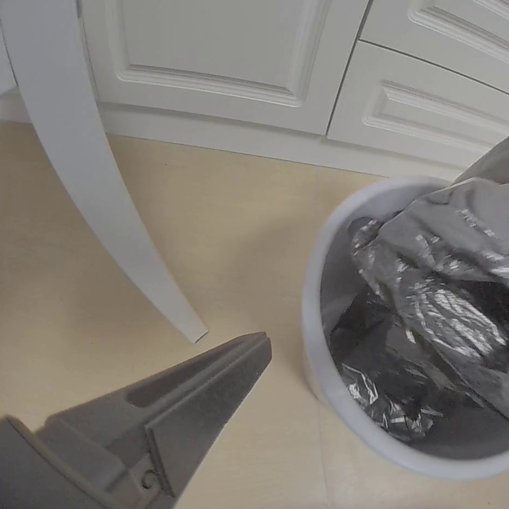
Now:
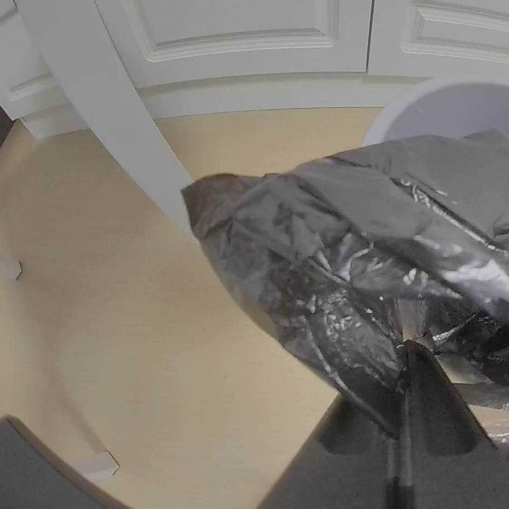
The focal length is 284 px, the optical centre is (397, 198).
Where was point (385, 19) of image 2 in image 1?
[352, 92]
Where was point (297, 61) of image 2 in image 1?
[262, 113]
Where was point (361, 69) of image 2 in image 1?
[321, 132]
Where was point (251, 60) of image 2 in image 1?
[219, 102]
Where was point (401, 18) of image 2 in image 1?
[366, 94]
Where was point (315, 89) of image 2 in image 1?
[274, 141]
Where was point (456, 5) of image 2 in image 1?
[418, 91]
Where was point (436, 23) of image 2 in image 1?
[397, 103]
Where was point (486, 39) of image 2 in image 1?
[440, 123]
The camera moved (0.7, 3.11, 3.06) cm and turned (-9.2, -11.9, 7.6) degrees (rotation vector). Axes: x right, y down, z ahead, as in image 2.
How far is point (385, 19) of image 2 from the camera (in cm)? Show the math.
Match in image 1: (352, 92)
Lens distortion: too large to triangulate
Depth by eye ≈ 36.2 cm
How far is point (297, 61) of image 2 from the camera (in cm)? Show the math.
Match in image 1: (262, 113)
Lens distortion: too large to triangulate
Depth by eye ≈ 39.8 cm
